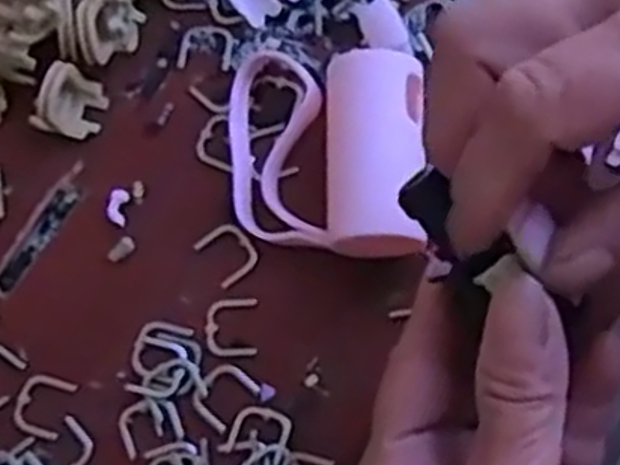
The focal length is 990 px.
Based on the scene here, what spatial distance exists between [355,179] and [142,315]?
8.3 centimetres

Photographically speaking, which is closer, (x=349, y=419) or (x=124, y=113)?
(x=349, y=419)

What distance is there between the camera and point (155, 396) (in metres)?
0.327

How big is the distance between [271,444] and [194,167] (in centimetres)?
9.7

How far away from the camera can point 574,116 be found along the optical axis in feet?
0.622

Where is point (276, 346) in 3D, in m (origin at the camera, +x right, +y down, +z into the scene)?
(-0.011, 0.037, 0.328)

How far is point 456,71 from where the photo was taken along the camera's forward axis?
210 mm

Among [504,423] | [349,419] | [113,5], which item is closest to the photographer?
[504,423]

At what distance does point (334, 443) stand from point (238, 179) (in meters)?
0.093

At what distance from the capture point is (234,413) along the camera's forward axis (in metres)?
0.323

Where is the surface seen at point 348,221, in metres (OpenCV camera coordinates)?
(0.013, -0.003, 0.322)

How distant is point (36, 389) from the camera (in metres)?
0.335

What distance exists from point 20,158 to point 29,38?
0.135ft

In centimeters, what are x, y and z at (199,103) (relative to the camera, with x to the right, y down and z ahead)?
(-3.8, -4.5, 35.0)

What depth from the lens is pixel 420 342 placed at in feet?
0.803

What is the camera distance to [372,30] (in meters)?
0.345

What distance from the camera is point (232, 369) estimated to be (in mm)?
327

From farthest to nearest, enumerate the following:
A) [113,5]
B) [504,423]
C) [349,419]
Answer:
[113,5]
[349,419]
[504,423]

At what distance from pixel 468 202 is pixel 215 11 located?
0.181 m

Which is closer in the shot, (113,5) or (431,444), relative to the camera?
(431,444)

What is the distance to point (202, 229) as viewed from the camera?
1.115 ft

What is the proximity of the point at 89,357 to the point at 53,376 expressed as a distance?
0.013 metres

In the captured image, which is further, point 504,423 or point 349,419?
point 349,419
